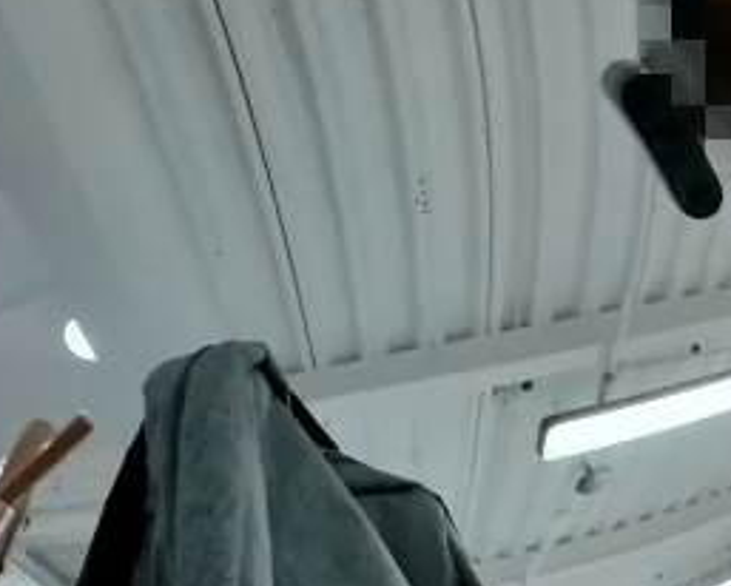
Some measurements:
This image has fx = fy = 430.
Q1. Between pixel (137, 214) and pixel (473, 246), which is at greater depth? Answer in a sentence.
A1. My answer is pixel (473, 246).

Q2. How far away does pixel (135, 115) sit from the point where this was shot? Tell me briefly.
A2. Close to 1.34 meters.

Q3. Compute the depth of pixel (263, 277) in camera coordinates. Tell me briefly.
A3. Around 1.70 meters.

Q4. Is pixel (479, 473) or pixel (379, 268) the nearer one? Answer in a sentence.
A4. Pixel (379, 268) is nearer the lens.

